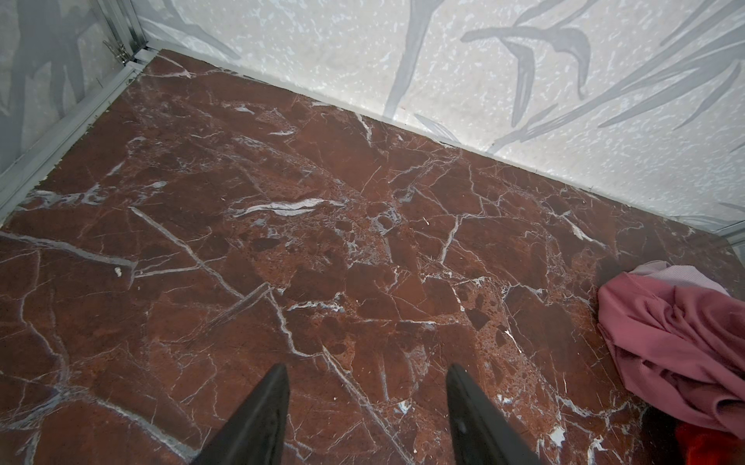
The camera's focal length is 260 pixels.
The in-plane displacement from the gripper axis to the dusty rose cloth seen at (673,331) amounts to 368 mm to the right and 154 mm down.
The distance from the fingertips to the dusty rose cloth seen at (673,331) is 431 mm.
